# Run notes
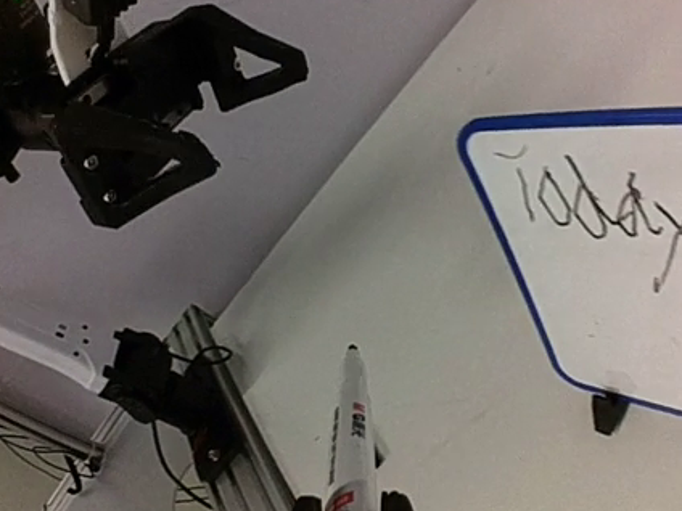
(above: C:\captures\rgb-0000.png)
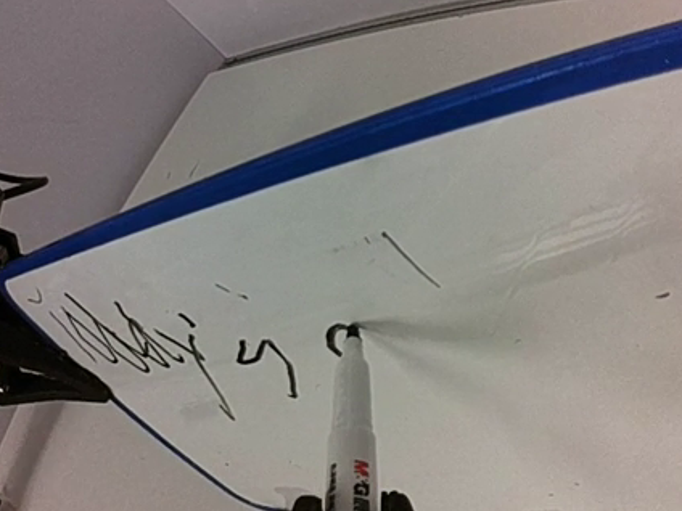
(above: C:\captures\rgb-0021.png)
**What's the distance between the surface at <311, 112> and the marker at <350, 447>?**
0.506 m

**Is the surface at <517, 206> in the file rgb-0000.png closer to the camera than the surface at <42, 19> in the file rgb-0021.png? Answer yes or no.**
Yes

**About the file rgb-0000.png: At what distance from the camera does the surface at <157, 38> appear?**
0.287 m

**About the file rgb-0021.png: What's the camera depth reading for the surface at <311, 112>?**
0.573 m

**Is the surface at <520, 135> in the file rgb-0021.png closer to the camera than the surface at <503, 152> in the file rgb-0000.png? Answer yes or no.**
Yes

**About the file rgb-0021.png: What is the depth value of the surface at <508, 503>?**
0.198 m

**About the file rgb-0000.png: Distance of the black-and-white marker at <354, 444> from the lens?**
0.118 m

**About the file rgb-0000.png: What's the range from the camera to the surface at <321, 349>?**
0.609 m

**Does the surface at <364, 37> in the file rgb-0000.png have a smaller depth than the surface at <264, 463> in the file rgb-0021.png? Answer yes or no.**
No

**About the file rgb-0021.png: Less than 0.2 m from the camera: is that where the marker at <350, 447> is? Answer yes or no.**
Yes

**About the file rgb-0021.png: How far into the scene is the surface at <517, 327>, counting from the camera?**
0.124 m

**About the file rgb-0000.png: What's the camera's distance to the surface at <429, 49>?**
0.831 m

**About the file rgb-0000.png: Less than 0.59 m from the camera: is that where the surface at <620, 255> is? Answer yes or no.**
Yes

